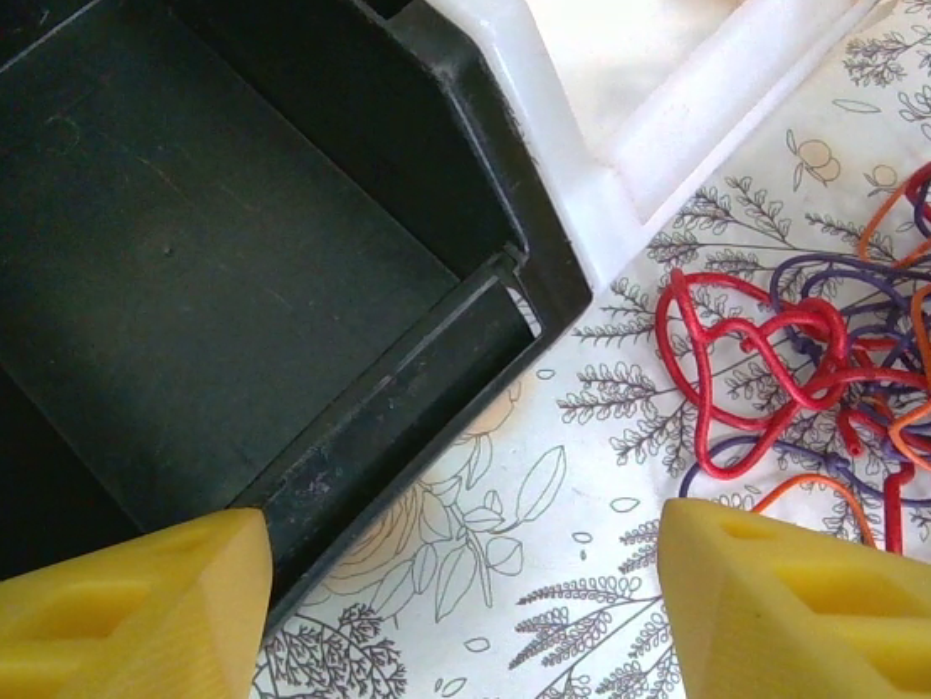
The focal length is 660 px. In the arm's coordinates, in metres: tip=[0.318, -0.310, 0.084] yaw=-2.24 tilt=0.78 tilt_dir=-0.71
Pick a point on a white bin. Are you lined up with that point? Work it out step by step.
White bin: pixel (642, 22)
Spot straight below the gripper: (452, 530)
Offset right in the image ≈ 0.059 m
Offset up in the image ≈ 0.143 m
Image right, in the arm's axes = (cos(yaw), sin(yaw)) = (cos(-2.24), sin(-2.24)) = (-0.620, -0.784)
Image up, in the arm's axes = (-sin(yaw), cos(yaw)) = (0.784, -0.620)
Move = offset right × image right + offset up × image up = 0.059 × (-0.620, -0.784) + 0.143 × (0.784, -0.620) = (0.076, -0.135) m
New position = tip + move = (0.318, -0.310) + (0.076, -0.135) = (0.394, -0.445) m
Length of the move = √(0.076² + (-0.135)²) = 0.155 m
Lined up (within 0.02 m)? 0.155 ≥ 0.02, so no
